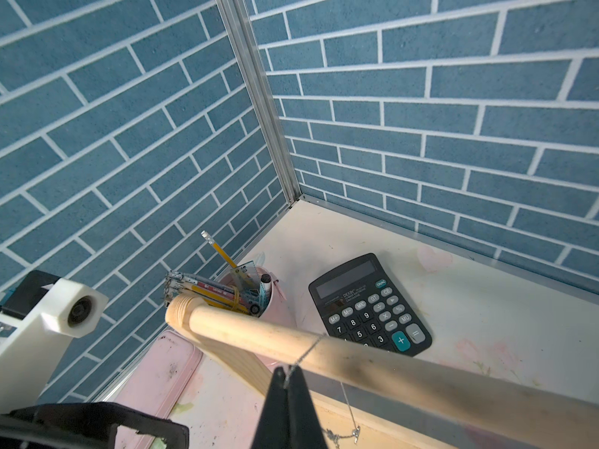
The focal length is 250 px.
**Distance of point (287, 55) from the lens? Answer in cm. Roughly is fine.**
about 43 cm

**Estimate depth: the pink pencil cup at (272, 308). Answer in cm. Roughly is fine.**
about 31 cm

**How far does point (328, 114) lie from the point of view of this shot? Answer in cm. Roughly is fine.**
about 45 cm

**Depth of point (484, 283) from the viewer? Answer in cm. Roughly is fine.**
about 38 cm

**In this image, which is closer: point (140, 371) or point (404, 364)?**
point (404, 364)

